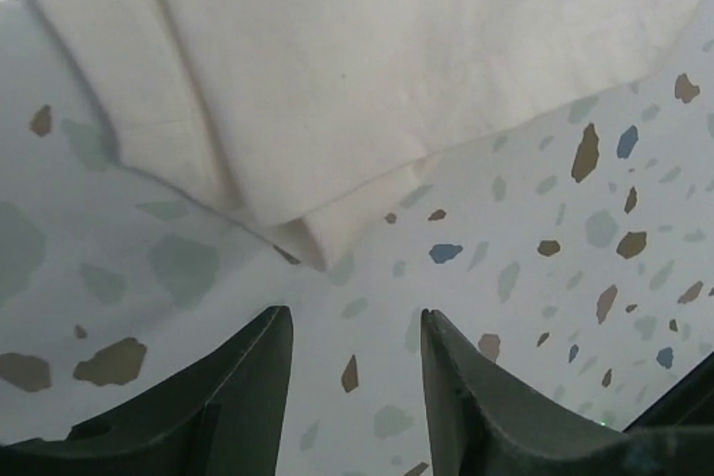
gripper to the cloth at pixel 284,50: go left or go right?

left

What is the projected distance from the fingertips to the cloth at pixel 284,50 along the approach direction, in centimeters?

~7.7 centimeters

